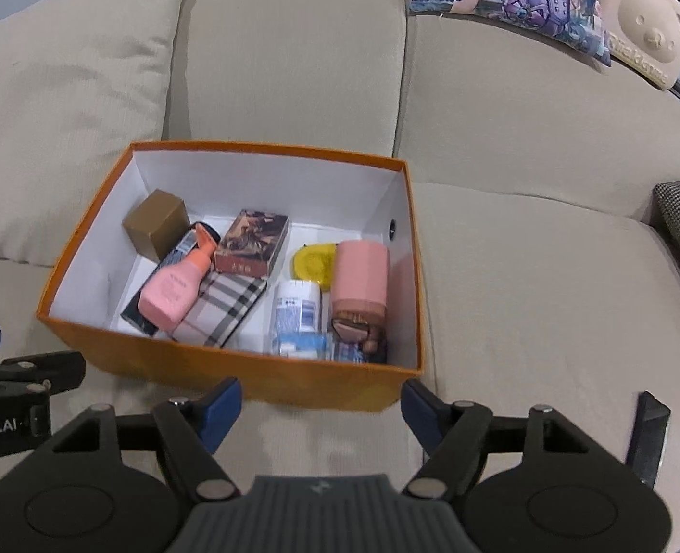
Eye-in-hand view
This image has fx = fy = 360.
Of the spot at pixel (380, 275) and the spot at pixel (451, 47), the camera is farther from the spot at pixel (451, 47).
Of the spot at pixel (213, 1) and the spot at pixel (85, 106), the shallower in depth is the spot at pixel (85, 106).
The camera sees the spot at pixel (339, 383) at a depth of 9.5 inches.
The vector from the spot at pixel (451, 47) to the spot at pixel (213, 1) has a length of 13.6 inches.
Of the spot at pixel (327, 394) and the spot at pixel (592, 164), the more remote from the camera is the spot at pixel (592, 164).
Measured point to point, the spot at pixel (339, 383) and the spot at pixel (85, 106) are 16.5 inches apart.
